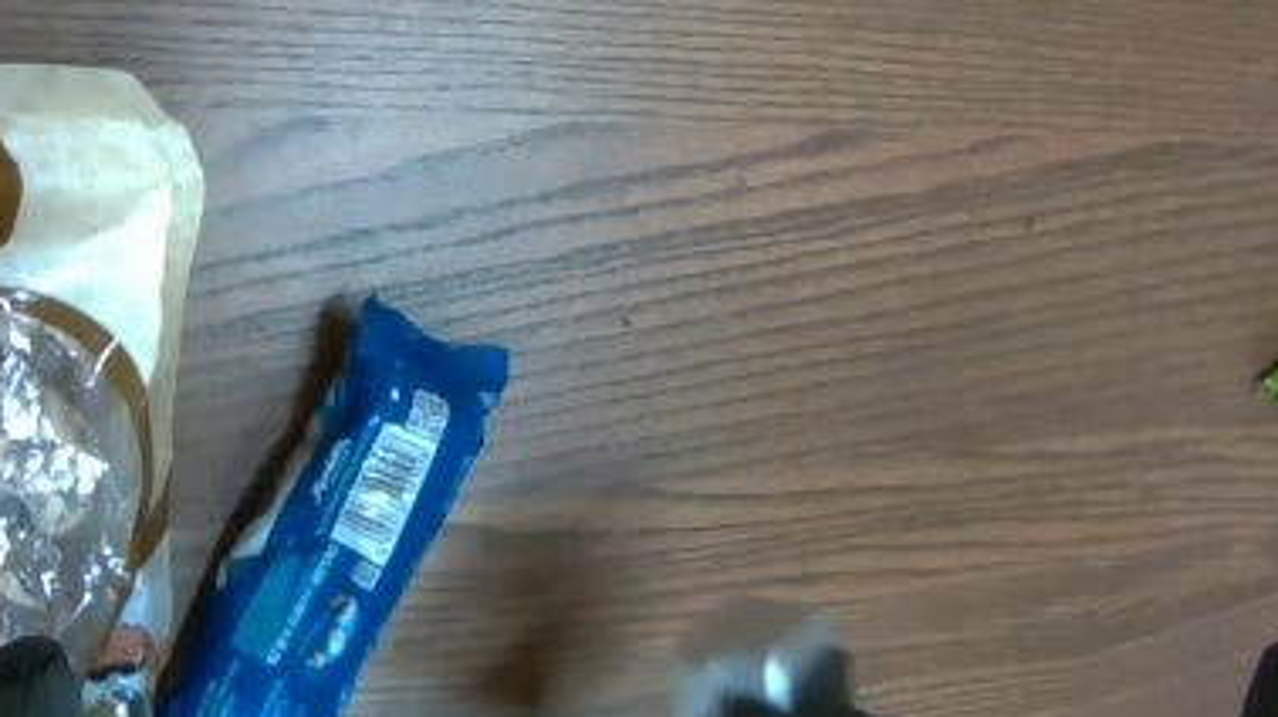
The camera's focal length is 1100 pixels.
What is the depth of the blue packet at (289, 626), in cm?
29.2
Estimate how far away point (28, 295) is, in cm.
25.3
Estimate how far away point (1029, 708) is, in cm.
44.0
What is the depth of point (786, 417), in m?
0.388
